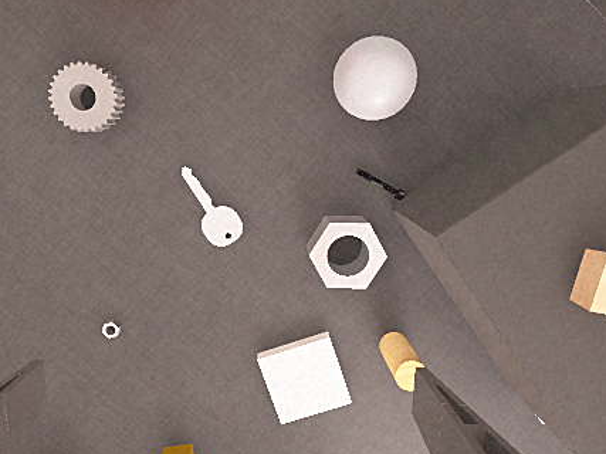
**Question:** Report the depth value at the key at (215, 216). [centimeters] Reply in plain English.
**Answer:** About 26.1 cm from the camera.

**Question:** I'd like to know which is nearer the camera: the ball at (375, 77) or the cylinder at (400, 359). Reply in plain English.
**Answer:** The ball.

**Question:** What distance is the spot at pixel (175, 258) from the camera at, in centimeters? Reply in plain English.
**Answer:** Somewhere near 26.9 cm.

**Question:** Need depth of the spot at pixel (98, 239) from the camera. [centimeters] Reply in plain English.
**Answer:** Around 26.2 cm.

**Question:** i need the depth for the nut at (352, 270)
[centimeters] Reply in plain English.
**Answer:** Around 26.7 cm.

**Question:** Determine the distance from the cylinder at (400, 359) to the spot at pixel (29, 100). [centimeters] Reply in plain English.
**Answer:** Roughly 26.2 cm in a straight line.

